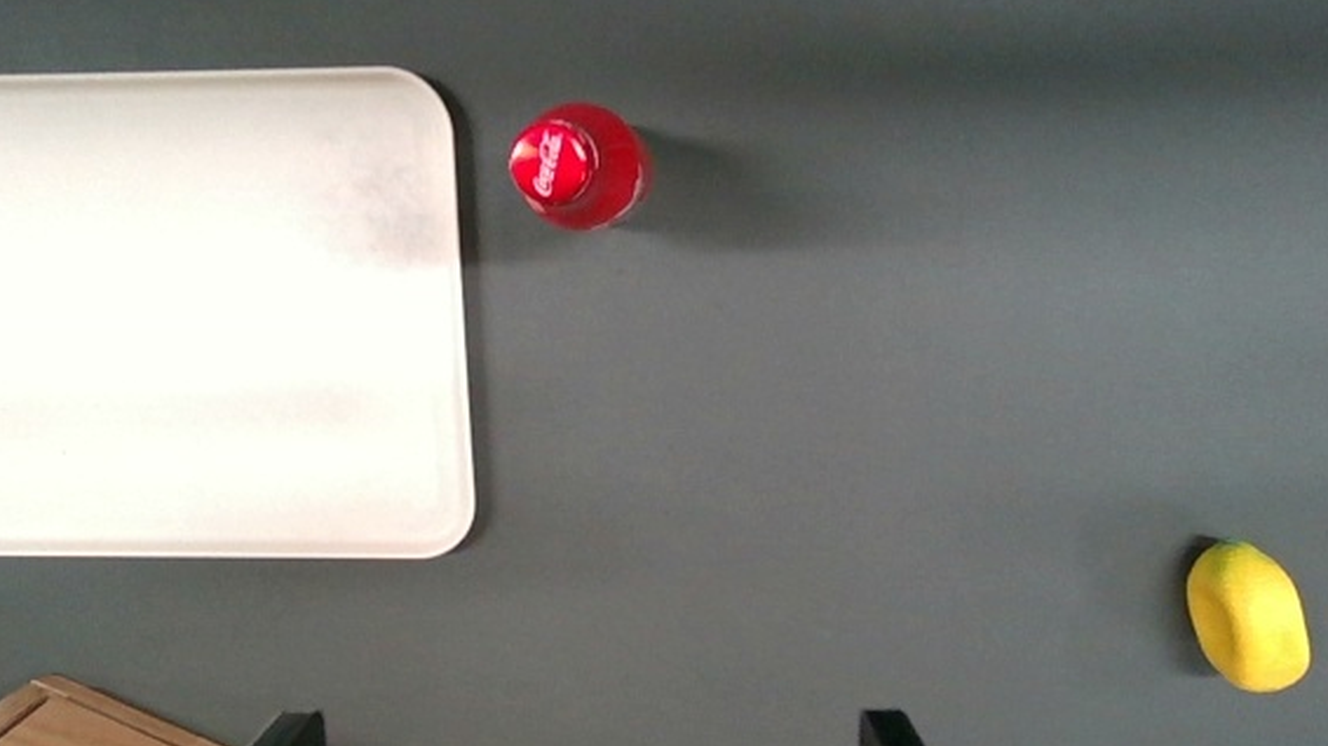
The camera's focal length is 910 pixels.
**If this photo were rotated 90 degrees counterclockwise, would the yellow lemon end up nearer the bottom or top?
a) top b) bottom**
a

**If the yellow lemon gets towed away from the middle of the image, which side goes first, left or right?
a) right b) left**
a

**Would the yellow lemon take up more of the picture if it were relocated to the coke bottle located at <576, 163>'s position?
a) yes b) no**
a

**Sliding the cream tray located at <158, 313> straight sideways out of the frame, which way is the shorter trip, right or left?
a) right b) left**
b

